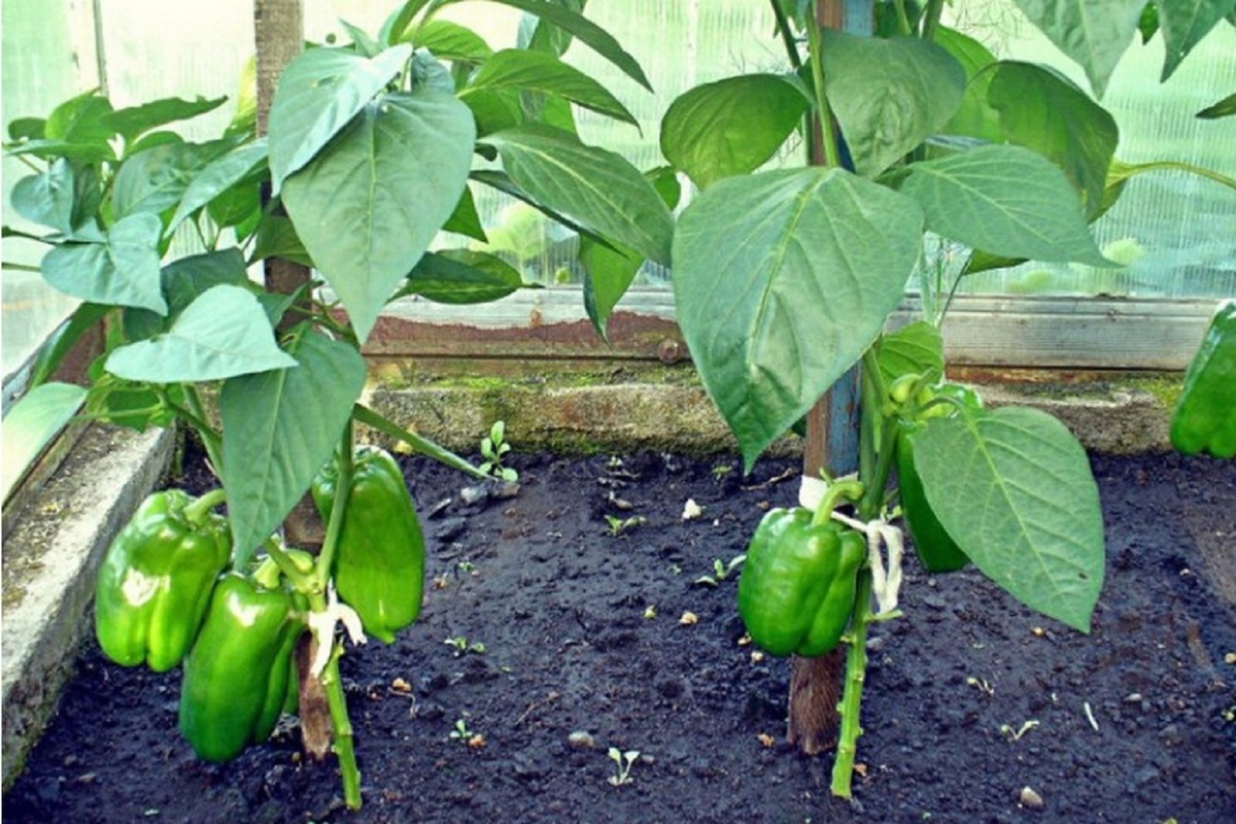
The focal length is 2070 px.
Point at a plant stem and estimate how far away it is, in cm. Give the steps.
Pixel: (852, 691)
Endpoints: (842, 797), (866, 570)
Size in the image = √((866 - 842)² + (797 - 570)²) = 228 px
Real size ≈ 12.2 cm
Distance from the camera = focal length × real size / size in the image = 2070 × 12.2 / 228 = 110.8 cm
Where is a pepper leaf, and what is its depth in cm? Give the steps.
Pixel: (787, 286)
Endpoints: (721, 410), (852, 175)
Size in the image = √((852 - 721)² + (410 - 175)²) = 269 px
Real size ≈ 11.3 cm
Distance from the camera = focal length × real size / size in the image = 2070 × 11.3 / 269 = 87.0 cm
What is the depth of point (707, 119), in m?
1.050
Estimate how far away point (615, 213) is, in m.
0.941
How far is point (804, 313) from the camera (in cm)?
86.6
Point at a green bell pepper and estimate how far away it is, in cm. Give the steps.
Pixel: (375, 543)
Endpoints: (359, 446), (391, 639)
Size in the image = √((391 - 359)² + (639 - 446)²) = 196 px
Real size ≈ 10.2 cm
Distance from the camera = focal length × real size / size in the image = 2070 × 10.2 / 196 = 107.7 cm
